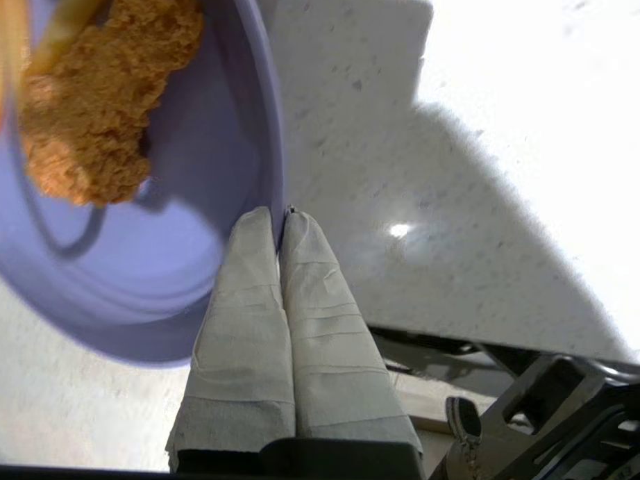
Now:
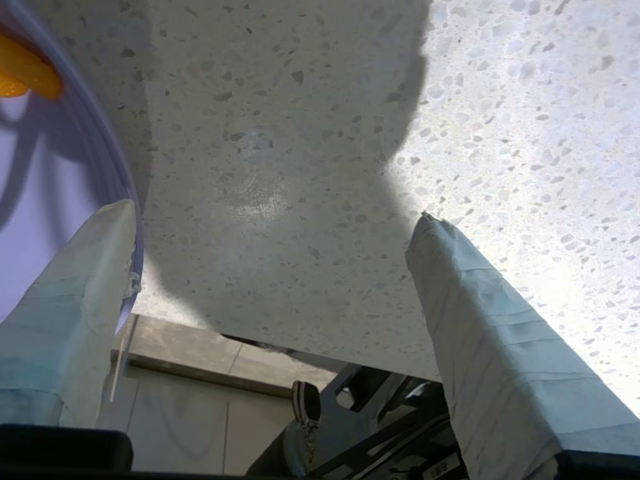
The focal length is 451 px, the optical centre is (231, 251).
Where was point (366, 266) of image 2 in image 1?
[460, 237]
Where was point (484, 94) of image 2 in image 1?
[529, 60]
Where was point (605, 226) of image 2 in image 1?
out of view
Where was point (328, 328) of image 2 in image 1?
[440, 304]
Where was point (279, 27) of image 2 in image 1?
[335, 52]
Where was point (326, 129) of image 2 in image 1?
[392, 122]
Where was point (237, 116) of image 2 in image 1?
[316, 127]
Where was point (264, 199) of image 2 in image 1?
[353, 191]
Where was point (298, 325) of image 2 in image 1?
[410, 304]
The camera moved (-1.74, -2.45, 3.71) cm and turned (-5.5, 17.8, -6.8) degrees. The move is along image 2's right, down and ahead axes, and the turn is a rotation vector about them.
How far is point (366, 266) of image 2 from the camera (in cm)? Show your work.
Match in image 1: (460, 237)
Lens distortion: small
With the camera's turn undone = (460, 237) rotated by (5.5, -17.8, 6.8) degrees = (307, 214)
Disparity in x = 307 - 366 = -59 px
Pixels from centre = 307 - 231 = 76 px
Depth = (focal length * move right - pixels from centre * move ahead) / disparity = (451 * (-1.74) - 76 * 3.71) / (-59) = (-784.74 - 281.96) / (-59) = -1066.7 / (-59) = 18.1 cm
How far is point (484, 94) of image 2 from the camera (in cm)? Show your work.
Match in image 1: (529, 60)
Lens distortion: small
With the camera's turn undone = (529, 60) rotated by (5.5, -17.8, 6.8) degrees = (384, 64)
Disparity in x = 384 - 484 = -100 px
Pixels from centre = 384 - 231 = 153 px
Depth = (focal length * move right - pixels from centre * move ahead) / disparity = (451 * (-1.74) - 153 * 3.71) / (-100) = (-784.74 - 567.63) / (-100) = -1352.37 / (-100) = 13.5 cm
